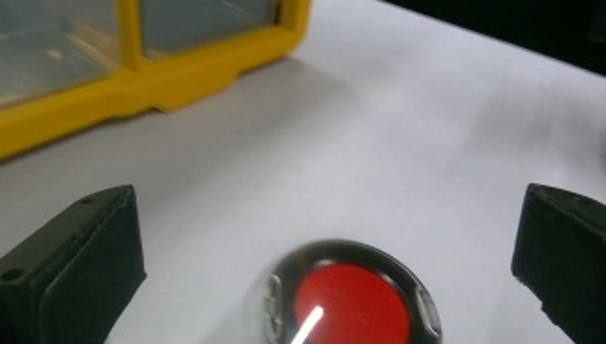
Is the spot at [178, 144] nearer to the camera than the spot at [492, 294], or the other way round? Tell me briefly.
I'd say the spot at [492, 294].
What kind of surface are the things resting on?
They are on a plain, smooth, whitish surface.
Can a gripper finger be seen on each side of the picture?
Yes, one on each side.
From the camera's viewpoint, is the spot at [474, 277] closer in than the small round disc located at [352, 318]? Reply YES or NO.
NO.
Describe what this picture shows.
Two dark gripper fingers frame a pale surface holding a round object with a red center and a dark, shiny rim, with part of a yellow-framed object with clear panels at the upper left.
